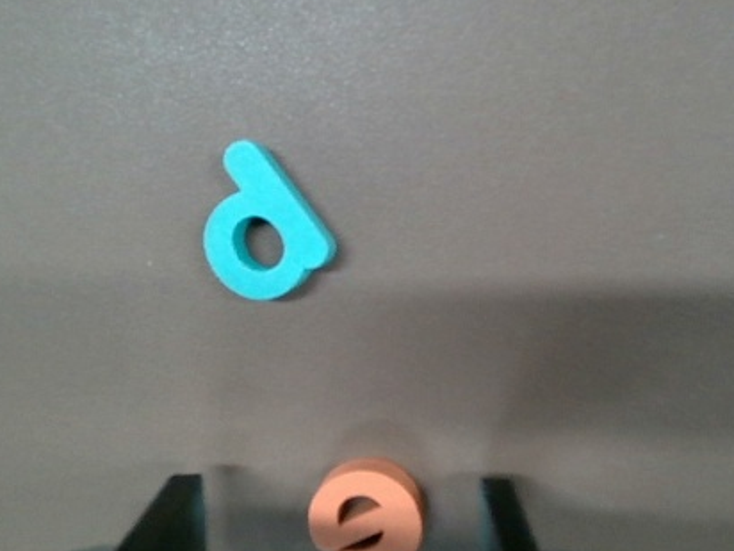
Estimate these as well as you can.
How far away does the spot at 237,38 sit from the point where this was shot, in m? Format: JSON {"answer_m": 0.151}
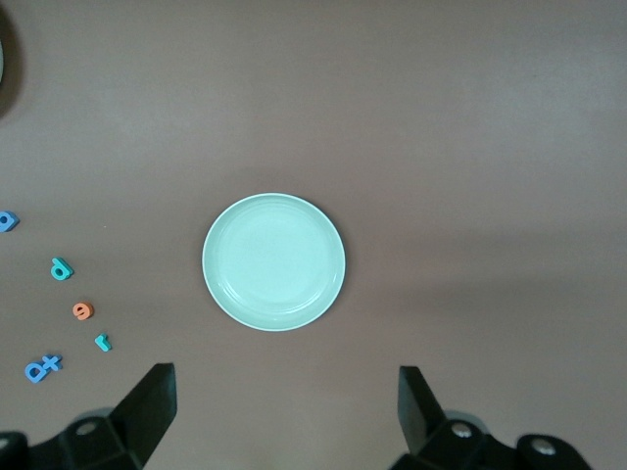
How far away does the spot at 193,233 sit from the point where this was shot, in m? Format: JSON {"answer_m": 0.547}
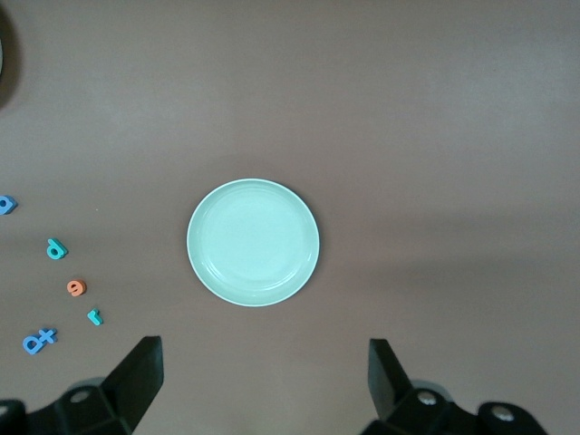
How far away does the spot at 511,194 sit from the point where this was shot, in m? Format: JSON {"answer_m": 0.523}
